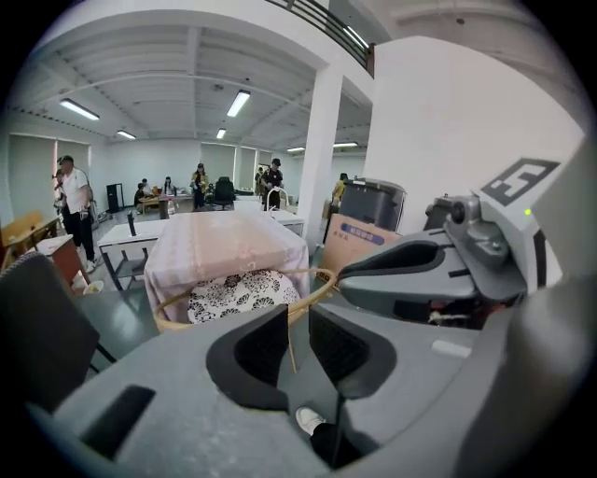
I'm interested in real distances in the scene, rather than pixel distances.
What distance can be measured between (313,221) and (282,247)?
3.747ft

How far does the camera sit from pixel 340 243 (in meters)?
1.226

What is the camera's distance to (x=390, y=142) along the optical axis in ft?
4.827

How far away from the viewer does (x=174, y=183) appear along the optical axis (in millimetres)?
3873

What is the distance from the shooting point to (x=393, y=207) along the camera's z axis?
111.4cm

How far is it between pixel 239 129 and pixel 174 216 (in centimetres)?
471.9

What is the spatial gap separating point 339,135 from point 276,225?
178.43 inches

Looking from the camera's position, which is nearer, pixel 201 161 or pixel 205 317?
pixel 205 317

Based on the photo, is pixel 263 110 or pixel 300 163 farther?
pixel 300 163

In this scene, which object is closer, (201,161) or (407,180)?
(407,180)

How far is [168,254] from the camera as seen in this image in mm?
375

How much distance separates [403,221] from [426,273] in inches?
75.71

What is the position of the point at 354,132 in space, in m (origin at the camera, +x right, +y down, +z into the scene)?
(1.571, -2.954, 3.328)

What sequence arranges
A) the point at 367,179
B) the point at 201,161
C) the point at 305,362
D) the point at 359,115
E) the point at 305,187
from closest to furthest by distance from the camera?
the point at 305,362 < the point at 367,179 < the point at 305,187 < the point at 359,115 < the point at 201,161

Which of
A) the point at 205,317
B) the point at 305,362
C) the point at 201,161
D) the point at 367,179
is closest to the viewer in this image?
the point at 205,317

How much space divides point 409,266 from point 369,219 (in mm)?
1211

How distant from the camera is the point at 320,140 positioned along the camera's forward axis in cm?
129.0

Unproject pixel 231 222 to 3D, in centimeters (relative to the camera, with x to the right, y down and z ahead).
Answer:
(-36.5, -7.1, 72.3)

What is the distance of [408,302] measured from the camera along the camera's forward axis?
0.228 ft

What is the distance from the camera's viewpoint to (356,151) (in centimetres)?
440.1

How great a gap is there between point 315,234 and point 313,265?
0.384 m

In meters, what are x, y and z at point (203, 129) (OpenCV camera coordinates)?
(-3.060, -3.434, 3.373)

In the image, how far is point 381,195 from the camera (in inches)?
42.62
